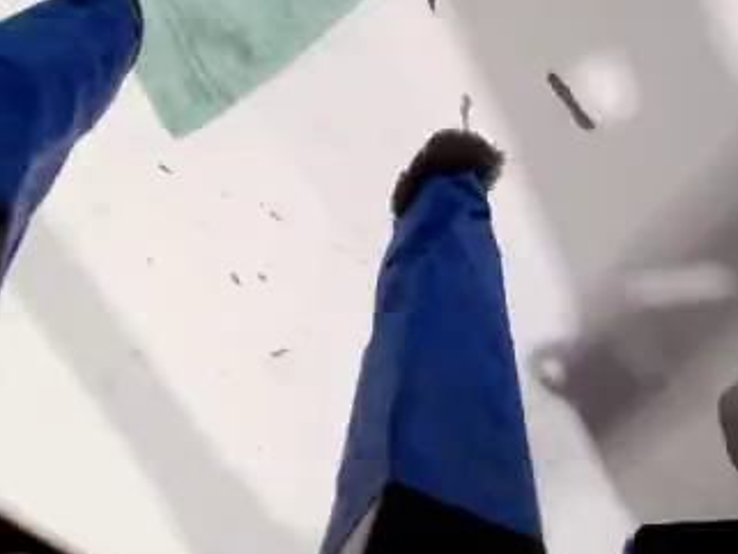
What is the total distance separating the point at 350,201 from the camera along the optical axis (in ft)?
0.908

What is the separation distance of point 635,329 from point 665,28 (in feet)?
0.240

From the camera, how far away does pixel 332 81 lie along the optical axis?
0.262m

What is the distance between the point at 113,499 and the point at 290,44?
186mm

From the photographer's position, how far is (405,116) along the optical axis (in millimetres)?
259

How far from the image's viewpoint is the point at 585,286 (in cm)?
26.2

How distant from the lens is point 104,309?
334 mm

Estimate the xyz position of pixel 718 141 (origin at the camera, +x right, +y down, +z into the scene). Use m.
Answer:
(0.073, -0.028, 0.232)

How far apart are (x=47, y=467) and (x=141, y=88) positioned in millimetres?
158

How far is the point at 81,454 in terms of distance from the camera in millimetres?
373

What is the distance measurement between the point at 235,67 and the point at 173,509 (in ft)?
0.532

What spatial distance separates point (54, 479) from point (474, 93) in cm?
21.8

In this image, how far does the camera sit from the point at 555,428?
0.944 feet

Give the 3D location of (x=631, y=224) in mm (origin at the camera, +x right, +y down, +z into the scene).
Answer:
(59, -12, 250)

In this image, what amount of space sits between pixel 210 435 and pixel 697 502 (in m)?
0.143

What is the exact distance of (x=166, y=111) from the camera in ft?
0.934

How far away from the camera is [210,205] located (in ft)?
0.970

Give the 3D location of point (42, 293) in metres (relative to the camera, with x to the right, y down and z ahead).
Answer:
(-0.098, 0.005, 0.342)
